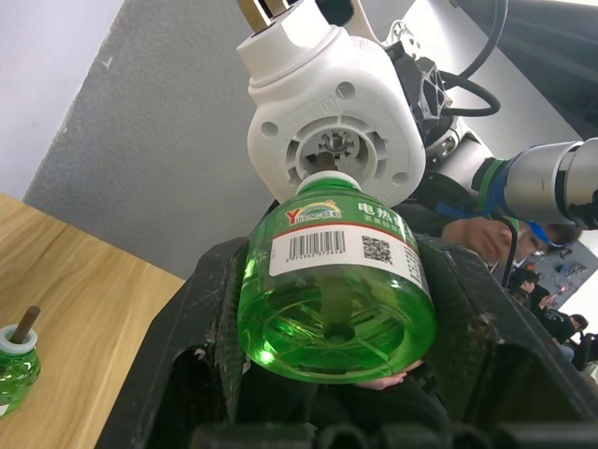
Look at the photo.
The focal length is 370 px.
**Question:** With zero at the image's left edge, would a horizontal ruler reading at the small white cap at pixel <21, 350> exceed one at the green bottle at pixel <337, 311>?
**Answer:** No

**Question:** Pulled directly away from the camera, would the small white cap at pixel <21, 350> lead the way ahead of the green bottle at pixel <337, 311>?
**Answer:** Yes

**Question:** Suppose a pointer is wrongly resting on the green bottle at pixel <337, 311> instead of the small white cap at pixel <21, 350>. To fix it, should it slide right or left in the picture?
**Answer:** Left

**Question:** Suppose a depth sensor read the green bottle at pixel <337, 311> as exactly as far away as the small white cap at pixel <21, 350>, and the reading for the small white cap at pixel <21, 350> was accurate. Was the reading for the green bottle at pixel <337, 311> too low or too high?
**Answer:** Too high

